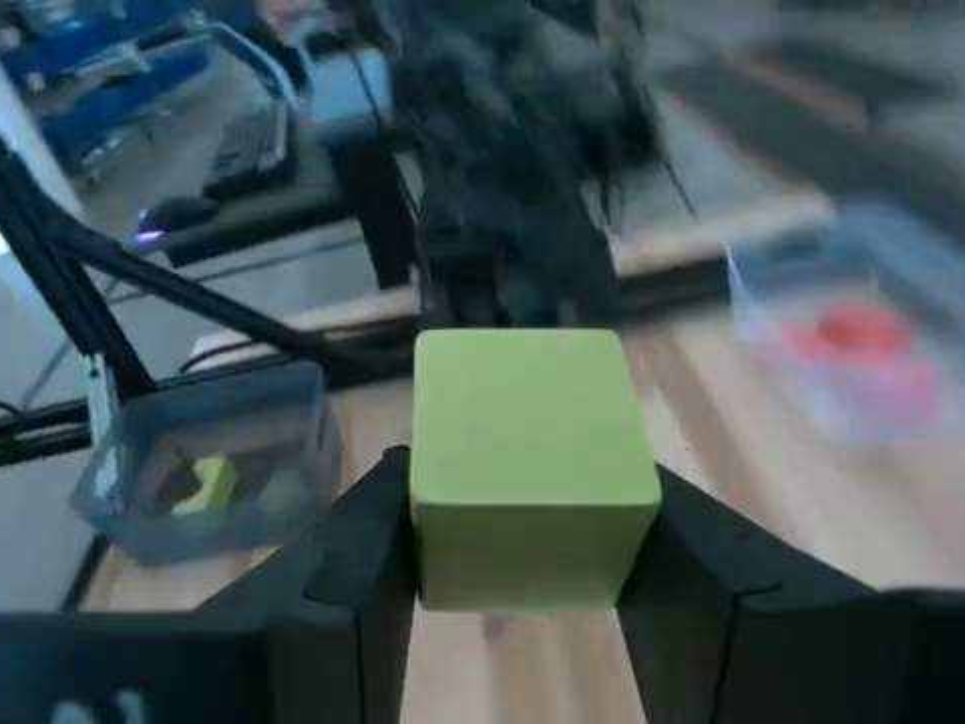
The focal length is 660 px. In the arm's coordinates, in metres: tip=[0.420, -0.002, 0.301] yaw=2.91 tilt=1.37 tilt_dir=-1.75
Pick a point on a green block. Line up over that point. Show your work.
Green block: pixel (533, 469)
Where the gripper would land: (498, 480)
Error right in the image ~ 0.007 m
Error up in the image ~ -0.021 m
Image right, in the arm's axes = (cos(yaw), sin(yaw)) = (cos(2.91), sin(2.91)) = (-0.973, 0.230)
Image up, in the arm's axes = (-sin(yaw), cos(yaw)) = (-0.230, -0.973)
Move = error right * image right + error up * image up = 0.007 * (-0.973, 0.230) + (-0.021) * (-0.230, -0.973) = (-0.002, 0.022) m
Target = tip + move = (0.420, -0.002) + (-0.002, 0.022) = (0.418, 0.020) m
Length of the move = sqrt((-0.002)**2 + 0.022**2) = 0.022 m
Lined up before moving (within 0.02 m)? 0.022 >= 0.02, so no
